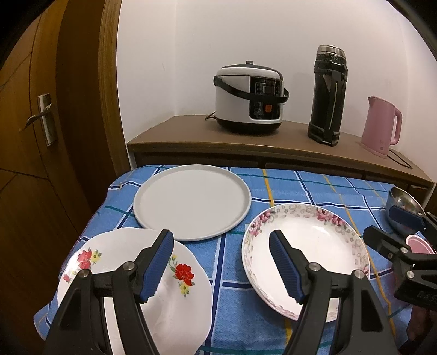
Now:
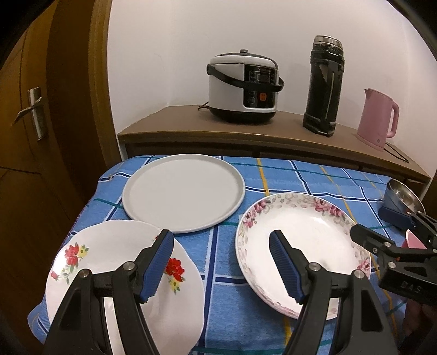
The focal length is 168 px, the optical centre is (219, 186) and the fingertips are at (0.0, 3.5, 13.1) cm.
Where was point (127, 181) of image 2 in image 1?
[137, 190]
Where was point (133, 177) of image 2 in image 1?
[144, 186]
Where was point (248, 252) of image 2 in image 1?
[254, 259]
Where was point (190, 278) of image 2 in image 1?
[199, 283]
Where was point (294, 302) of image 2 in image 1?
[294, 304]
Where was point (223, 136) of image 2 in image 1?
[230, 147]
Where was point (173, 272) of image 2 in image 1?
[184, 277]
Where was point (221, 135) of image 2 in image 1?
[228, 146]
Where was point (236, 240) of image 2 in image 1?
[242, 248]
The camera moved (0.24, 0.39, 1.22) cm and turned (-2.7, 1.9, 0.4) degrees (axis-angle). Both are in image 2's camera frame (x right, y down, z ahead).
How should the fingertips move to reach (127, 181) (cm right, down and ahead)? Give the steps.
Same point in image 1: (137, 190)
Lens distortion: too large to triangulate
Estimated depth ≈ 23.7 cm
Right of the camera ≈ -14.5 cm
Down from the camera ≈ -0.9 cm
From the fingertips = (right, down, depth) - fingertips = (-14.5, -0.9, 23.7) - (0.0, 3.5, 13.1) = (-14.5, -4.4, 10.6) cm
If I closed now, would that point be between the fingertips? no
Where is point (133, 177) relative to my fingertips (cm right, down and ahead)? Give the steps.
Same point in image 1: (144, 186)
Lens distortion: small
Without the rotation = (144, 186) rotated by (2.7, -1.9, -0.4) degrees = (137, 179)
Disparity in x = 137 - 133 = 4 px, too small to triangulate
Estimated depth ≈ 25.2 cm
Right of the camera ≈ -14.1 cm
Down from the camera ≈ -1.6 cm
From the fingertips = (right, down, depth) - fingertips = (-14.1, -1.6, 25.2) - (0.0, 3.5, 13.1) = (-14.1, -5.1, 12.1) cm
If I closed now, would that point be between the fingertips? no
